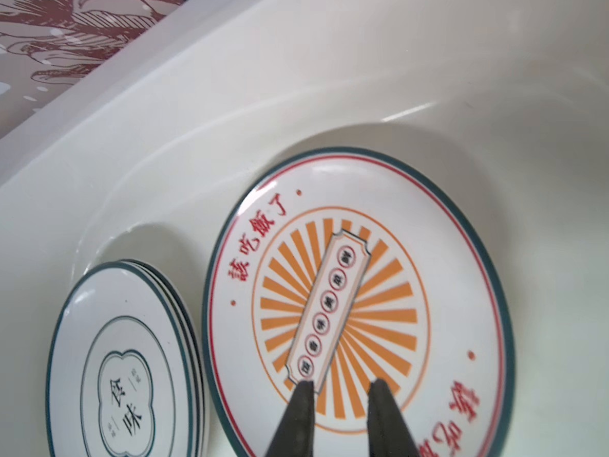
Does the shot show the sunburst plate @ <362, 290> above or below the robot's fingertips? Above
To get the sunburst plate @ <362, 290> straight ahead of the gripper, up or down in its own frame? down
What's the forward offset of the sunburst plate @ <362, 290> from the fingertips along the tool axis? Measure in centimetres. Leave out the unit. 8.4
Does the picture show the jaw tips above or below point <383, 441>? Above
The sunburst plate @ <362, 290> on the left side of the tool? No
